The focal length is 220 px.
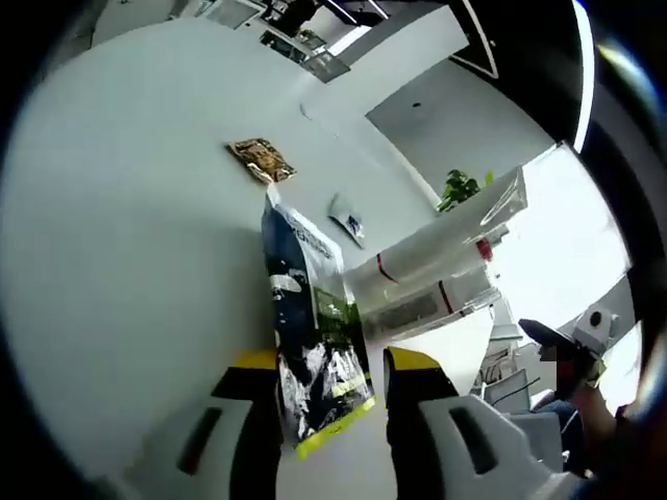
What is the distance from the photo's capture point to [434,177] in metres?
2.515

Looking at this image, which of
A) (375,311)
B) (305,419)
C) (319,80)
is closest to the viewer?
(305,419)

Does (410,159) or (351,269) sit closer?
(351,269)

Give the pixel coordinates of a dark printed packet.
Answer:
(307, 313)

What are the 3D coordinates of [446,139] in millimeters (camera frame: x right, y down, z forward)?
(1454, -1486, 2411)

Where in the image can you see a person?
(584, 359)

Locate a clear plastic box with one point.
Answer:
[497, 204]

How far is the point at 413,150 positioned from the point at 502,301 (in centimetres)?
225.9

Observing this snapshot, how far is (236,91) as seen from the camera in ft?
0.766

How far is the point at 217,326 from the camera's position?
10.5 centimetres

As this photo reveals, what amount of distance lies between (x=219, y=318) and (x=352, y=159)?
390mm

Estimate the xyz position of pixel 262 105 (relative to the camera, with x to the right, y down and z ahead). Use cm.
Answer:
(-11.3, -21.6, 26.4)

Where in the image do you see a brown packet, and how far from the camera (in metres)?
(261, 159), 0.198 metres

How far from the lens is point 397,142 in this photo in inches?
114.25

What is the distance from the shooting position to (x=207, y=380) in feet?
0.277

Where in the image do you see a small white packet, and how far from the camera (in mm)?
(349, 217), 271 mm

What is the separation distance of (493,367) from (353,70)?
3.553 metres

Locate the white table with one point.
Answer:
(125, 260)

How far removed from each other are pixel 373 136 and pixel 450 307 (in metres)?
0.801

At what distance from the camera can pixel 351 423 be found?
0.119 meters

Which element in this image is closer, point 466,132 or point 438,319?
point 438,319

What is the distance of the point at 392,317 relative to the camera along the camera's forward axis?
0.173m

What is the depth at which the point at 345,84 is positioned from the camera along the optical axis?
7.042 feet
